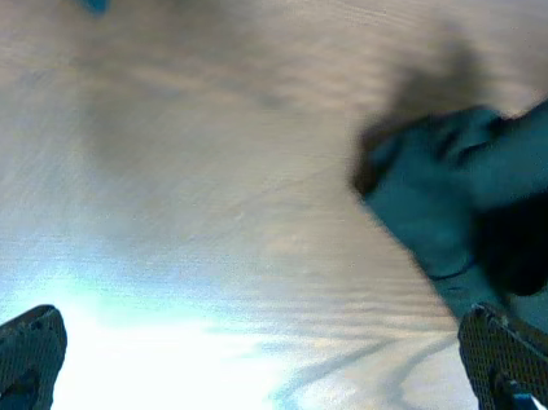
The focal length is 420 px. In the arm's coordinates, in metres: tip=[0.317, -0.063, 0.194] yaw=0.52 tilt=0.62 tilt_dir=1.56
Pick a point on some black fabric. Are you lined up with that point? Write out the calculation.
Black fabric: pixel (496, 189)
Where the gripper would land if it went straight down: (162, 244)
Offset right in the picture ≈ 0.211 m
Offset up in the picture ≈ 0.040 m
Picture right, in the arm's axes = (cos(yaw), sin(yaw)) = (cos(0.52), sin(0.52)) = (0.868, 0.497)
Picture up, in the arm's axes = (-sin(yaw), cos(yaw)) = (-0.497, 0.868)
Move = offset right × picture right + offset up × picture up = 0.211 × (0.868, 0.497) + 0.040 × (-0.497, 0.868) = (0.163, 0.140) m
New position = tip + move = (0.317, -0.063) + (0.163, 0.140) = (0.480, 0.077) m
Distance to move = √(0.163² + 0.140²) = 0.215 m
Lined up (within 0.02 m)? 0.215 ≥ 0.02, so no
